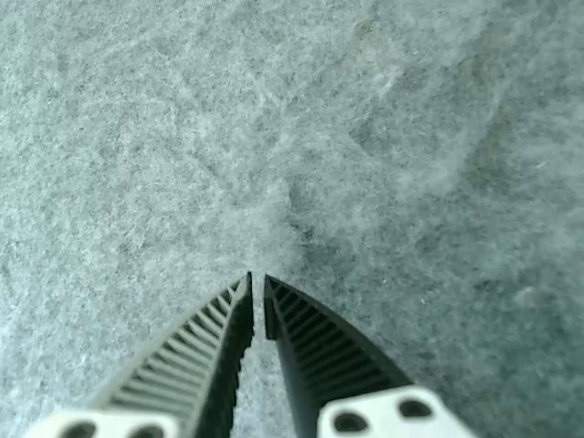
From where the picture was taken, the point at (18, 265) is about 18.1 centimetres away.
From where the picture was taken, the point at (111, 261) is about 17.0 centimetres away.
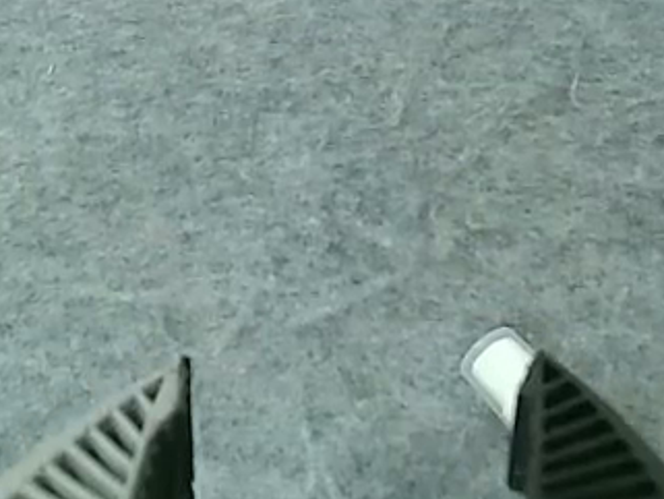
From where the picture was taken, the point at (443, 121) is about 26.4 centimetres away.
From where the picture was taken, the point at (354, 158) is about 25.8 centimetres away.
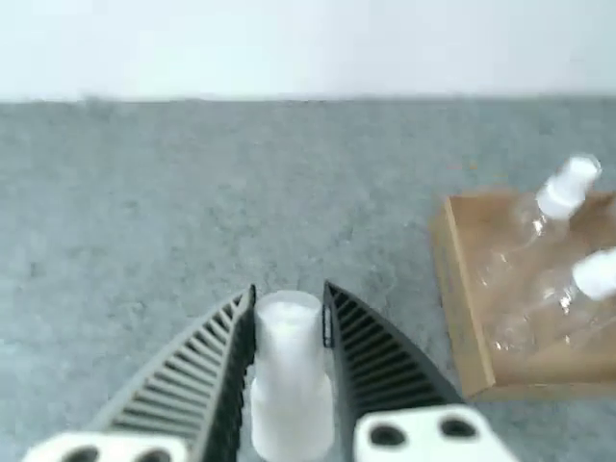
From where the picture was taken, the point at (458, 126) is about 44.1 centimetres away.
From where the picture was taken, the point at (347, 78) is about 47.5 centimetres away.
